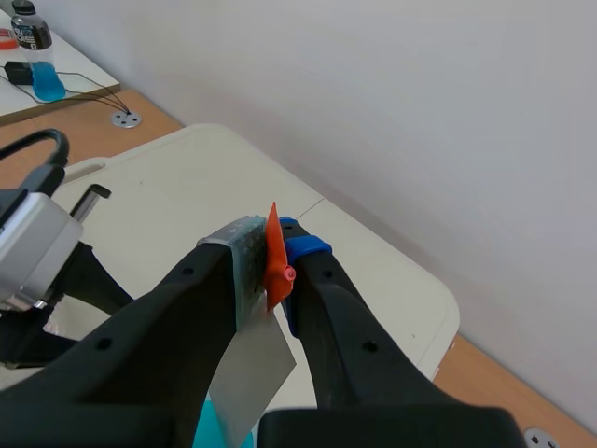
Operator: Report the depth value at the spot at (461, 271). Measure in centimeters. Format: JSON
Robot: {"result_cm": 67.2}
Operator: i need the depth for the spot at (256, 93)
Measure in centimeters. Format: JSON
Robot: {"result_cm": 76.1}
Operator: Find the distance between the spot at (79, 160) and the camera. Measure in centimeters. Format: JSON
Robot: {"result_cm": 83.3}
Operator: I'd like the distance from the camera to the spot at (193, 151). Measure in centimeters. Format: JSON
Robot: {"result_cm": 60.7}
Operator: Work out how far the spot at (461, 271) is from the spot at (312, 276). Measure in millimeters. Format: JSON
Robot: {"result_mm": 652}
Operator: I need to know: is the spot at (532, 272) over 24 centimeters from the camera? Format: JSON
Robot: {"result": true}
